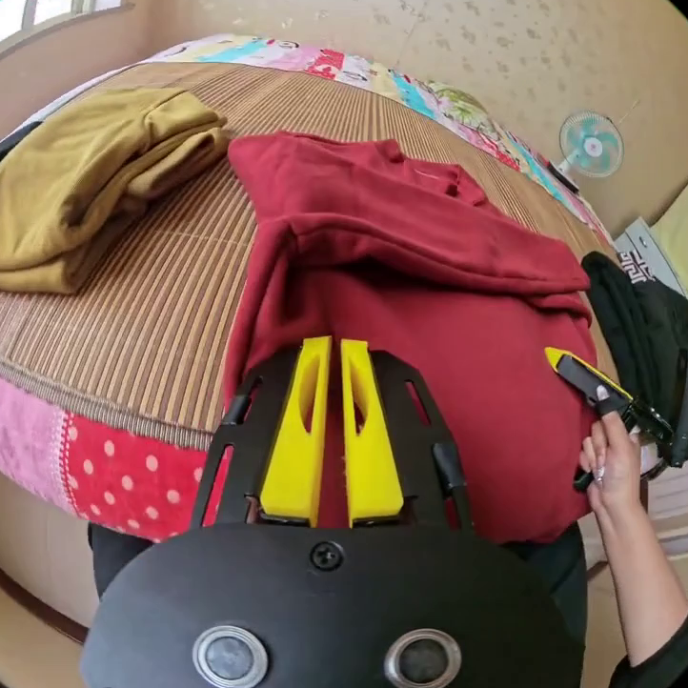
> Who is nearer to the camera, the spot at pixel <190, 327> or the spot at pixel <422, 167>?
the spot at pixel <190, 327>
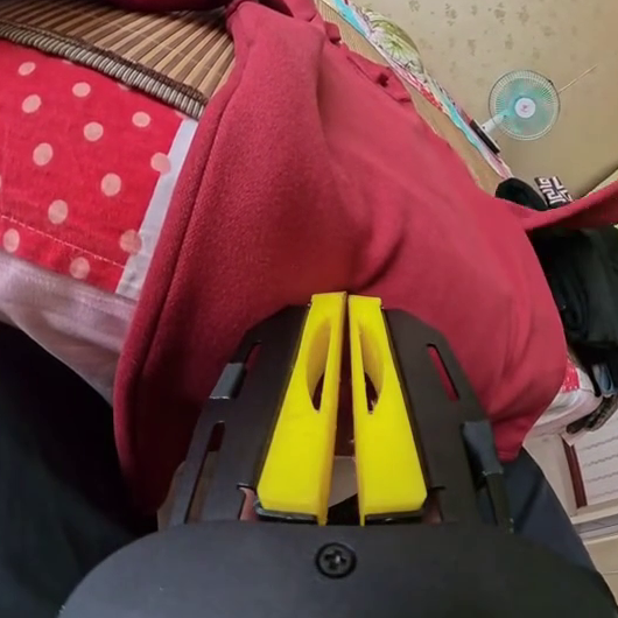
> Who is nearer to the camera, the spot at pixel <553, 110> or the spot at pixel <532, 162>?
the spot at pixel <553, 110>
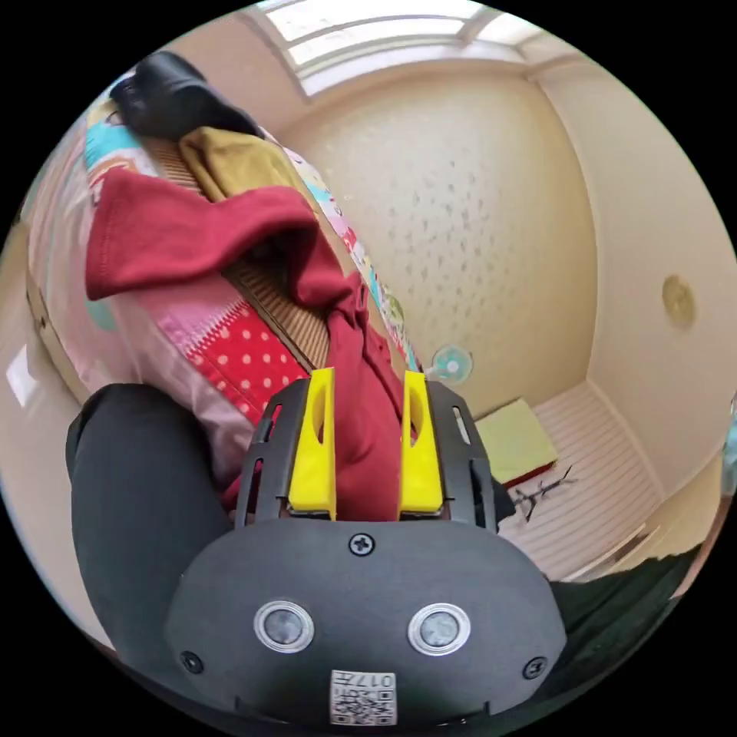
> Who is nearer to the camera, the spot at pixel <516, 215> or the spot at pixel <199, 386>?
the spot at pixel <199, 386>
